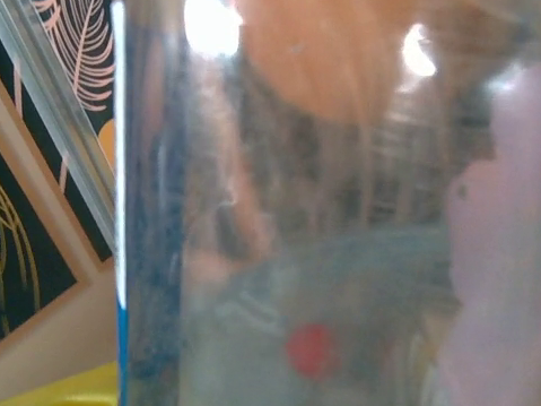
From the lens, the spot at pixel x=2, y=266 is about 577 millimeters away.
In the real scene, the spot at pixel x=2, y=266 and the spot at pixel x=84, y=235 are separated by 116 millimeters, point to point.
The camera sees the spot at pixel x=32, y=69 at a depth of 566 millimeters.
The spot at pixel x=67, y=75 lies at roughly 581 millimeters from the camera.
